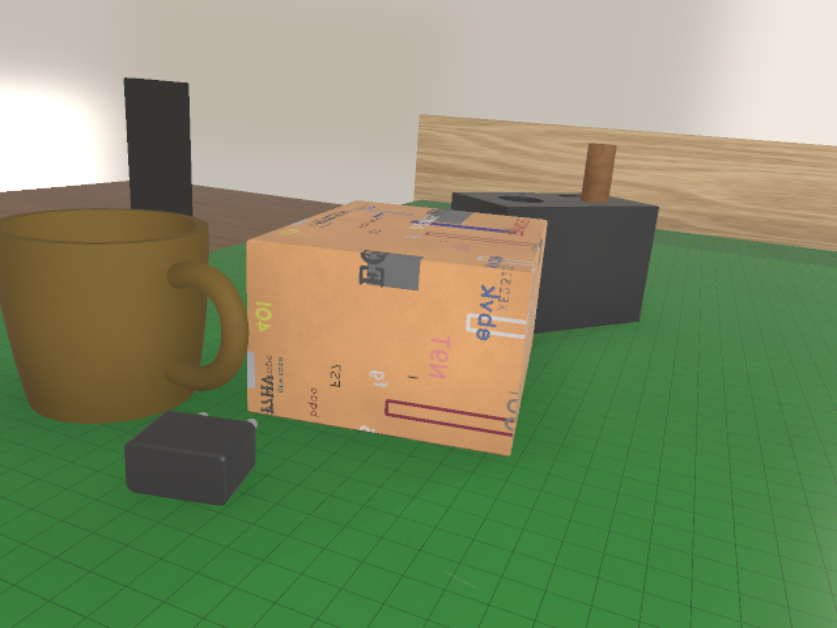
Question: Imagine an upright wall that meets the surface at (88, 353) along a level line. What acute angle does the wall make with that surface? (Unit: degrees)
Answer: 6

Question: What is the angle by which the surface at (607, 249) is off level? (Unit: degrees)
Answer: 90

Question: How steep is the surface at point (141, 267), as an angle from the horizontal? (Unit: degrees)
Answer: 89

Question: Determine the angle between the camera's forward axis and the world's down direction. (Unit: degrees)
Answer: 73

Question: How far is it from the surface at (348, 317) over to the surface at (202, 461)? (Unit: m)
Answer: 0.08

